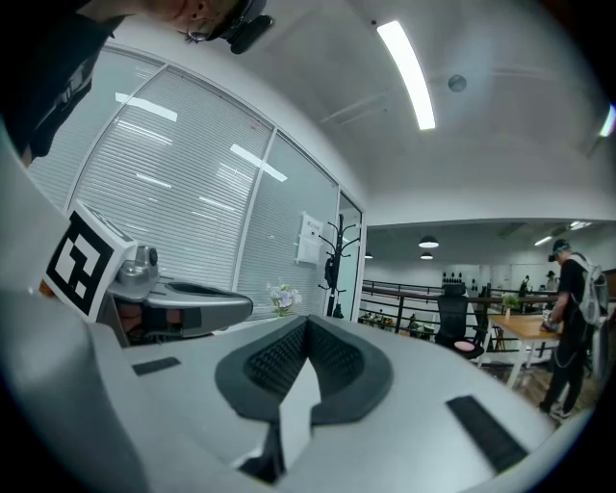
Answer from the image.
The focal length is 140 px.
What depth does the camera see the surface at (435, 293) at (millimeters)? Depth: 5029 mm.
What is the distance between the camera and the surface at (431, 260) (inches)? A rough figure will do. Its depth is about 193 in.
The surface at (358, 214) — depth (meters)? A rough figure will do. 2.48 m from the camera.
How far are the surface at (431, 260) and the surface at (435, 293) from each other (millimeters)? I'd say 1623 mm.
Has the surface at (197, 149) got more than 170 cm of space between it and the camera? no
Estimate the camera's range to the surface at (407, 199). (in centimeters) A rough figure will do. About 221 cm.
